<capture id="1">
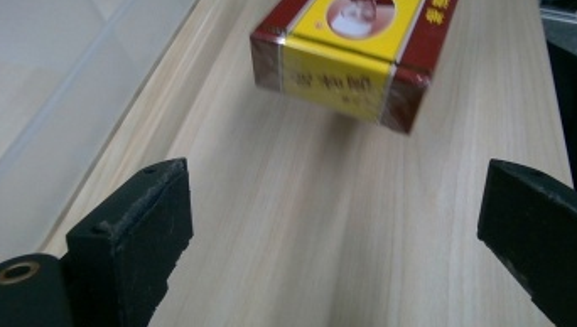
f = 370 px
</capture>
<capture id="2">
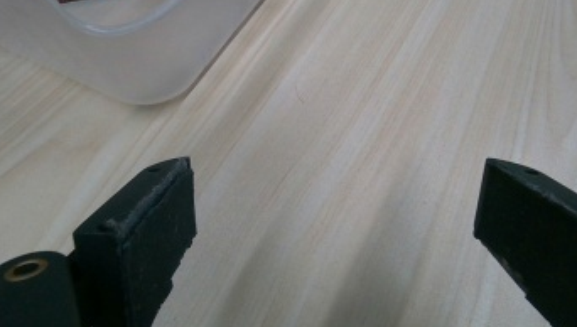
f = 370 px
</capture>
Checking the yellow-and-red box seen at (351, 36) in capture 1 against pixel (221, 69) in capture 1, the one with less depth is the yellow-and-red box seen at (351, 36) in capture 1.
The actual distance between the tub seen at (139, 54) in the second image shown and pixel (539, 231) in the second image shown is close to 12 centimetres.
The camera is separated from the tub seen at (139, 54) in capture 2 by 12 centimetres.
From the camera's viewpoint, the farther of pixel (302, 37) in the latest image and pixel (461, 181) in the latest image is pixel (302, 37) in the latest image.
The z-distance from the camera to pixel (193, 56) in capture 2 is 15 centimetres.
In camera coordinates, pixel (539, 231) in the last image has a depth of 7 centimetres.
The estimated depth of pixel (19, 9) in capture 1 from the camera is 17 centimetres.
